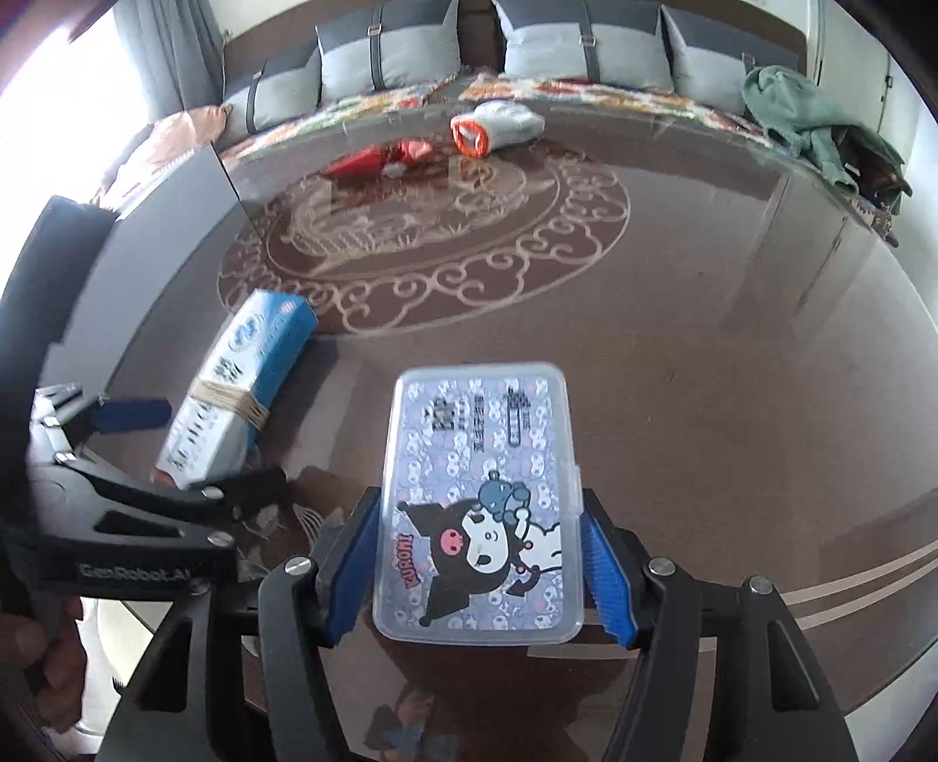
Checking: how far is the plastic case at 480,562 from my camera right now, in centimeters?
9.5 cm.
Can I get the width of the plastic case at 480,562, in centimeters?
6.0 cm.
